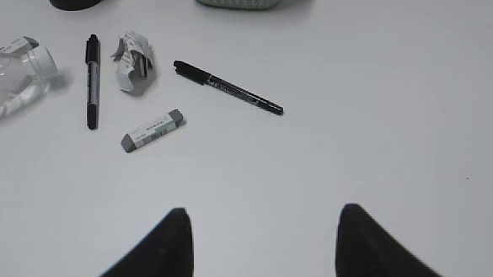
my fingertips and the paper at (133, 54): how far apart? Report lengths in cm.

36.4 cm

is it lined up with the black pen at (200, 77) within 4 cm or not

Nope

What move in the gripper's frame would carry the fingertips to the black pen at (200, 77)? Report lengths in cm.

Left by 6.6 cm, down by 4.0 cm, forward by 34.8 cm

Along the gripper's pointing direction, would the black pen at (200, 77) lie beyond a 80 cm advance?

Nope

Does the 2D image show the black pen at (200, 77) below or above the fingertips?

Above

